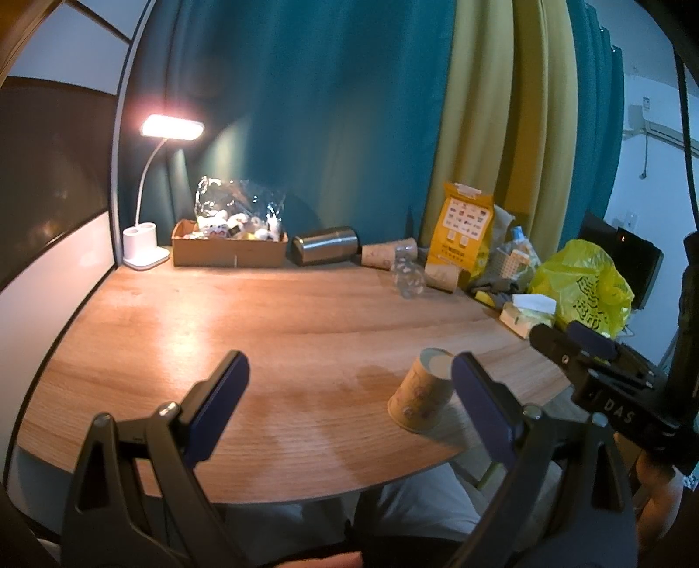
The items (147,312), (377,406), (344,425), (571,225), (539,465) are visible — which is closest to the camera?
(539,465)

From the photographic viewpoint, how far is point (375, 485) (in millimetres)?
203

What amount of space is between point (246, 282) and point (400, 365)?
328 millimetres

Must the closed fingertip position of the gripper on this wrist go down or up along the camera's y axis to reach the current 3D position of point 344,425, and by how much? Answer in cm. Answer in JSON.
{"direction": "down", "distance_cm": 12.2}

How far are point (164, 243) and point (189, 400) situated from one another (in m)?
0.628

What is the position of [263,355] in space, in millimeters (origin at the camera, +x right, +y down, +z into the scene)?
(-112, 97, 339)

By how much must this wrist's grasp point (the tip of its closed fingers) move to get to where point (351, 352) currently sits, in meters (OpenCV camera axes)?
(0.007, 0.067, 0.252)

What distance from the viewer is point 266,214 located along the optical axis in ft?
1.990

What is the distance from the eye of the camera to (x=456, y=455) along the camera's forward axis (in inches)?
9.51

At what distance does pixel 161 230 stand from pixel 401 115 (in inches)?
26.61

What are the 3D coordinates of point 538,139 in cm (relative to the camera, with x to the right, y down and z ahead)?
(61.2, -45.9, 59.9)

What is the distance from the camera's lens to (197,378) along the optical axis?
271 mm

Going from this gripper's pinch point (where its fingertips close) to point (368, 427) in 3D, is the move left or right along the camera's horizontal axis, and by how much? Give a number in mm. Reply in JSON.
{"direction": "right", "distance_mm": 23}

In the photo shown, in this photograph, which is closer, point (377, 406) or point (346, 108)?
point (377, 406)

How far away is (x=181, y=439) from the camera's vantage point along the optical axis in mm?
65

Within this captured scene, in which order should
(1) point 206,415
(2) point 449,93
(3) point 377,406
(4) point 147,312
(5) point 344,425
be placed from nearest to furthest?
(1) point 206,415 → (5) point 344,425 → (3) point 377,406 → (4) point 147,312 → (2) point 449,93

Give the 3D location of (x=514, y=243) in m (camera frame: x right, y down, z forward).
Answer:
(0.463, -0.109, 0.634)

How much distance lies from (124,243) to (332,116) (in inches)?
22.27

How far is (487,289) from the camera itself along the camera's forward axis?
59.7cm

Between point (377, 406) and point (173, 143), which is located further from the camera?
point (173, 143)

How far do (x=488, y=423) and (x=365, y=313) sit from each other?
41.1 centimetres

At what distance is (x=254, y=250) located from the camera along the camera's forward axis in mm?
546

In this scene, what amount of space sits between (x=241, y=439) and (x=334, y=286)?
38.0cm

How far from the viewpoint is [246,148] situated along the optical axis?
0.527 metres

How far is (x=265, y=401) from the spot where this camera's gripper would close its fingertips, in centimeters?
19.6

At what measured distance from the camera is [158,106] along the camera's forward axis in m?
0.357
